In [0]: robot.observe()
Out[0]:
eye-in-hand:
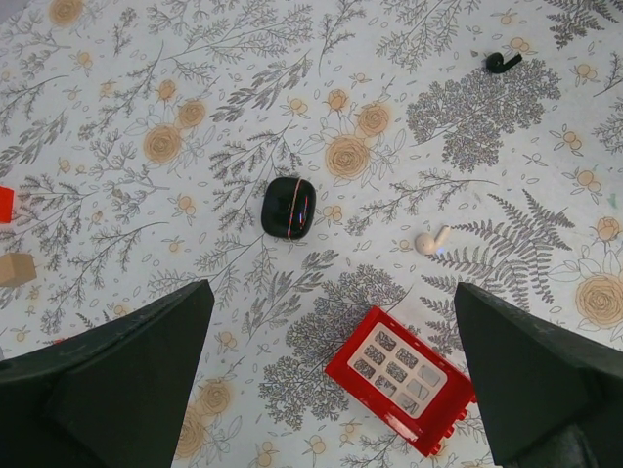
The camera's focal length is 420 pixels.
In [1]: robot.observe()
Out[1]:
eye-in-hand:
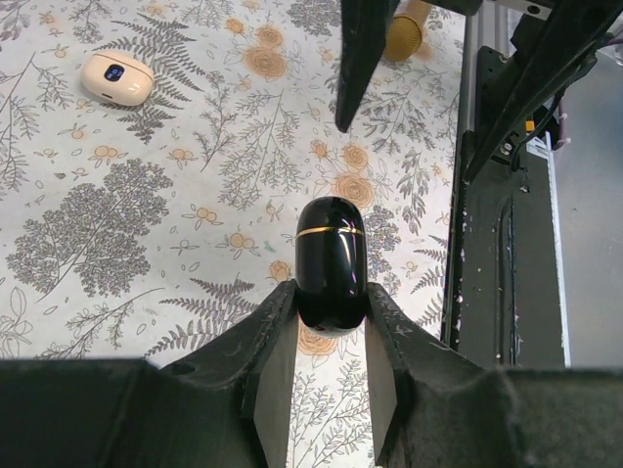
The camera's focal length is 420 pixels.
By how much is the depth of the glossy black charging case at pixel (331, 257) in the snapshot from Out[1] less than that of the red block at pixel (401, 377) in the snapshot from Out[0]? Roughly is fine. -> 217mm.
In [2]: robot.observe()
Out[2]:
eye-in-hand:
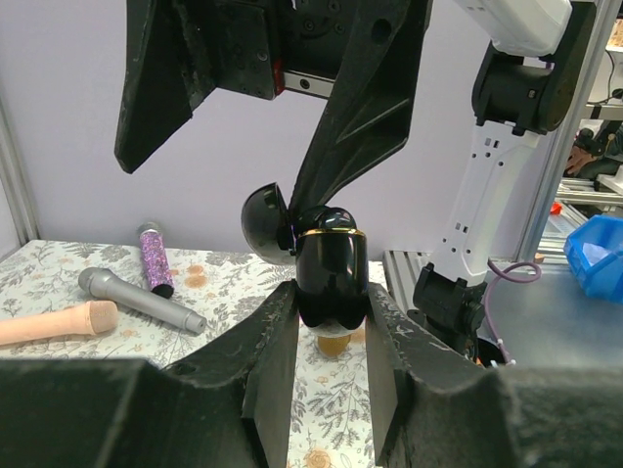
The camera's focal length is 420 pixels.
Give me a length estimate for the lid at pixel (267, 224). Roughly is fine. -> 24mm.
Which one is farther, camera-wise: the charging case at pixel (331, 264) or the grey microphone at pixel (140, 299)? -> The grey microphone.
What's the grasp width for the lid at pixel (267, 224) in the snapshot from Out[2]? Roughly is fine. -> 14mm.
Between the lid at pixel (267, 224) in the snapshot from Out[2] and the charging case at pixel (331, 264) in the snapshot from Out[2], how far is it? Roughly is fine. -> 23mm.
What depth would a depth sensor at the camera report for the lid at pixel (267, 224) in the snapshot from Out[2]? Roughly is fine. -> 125mm.
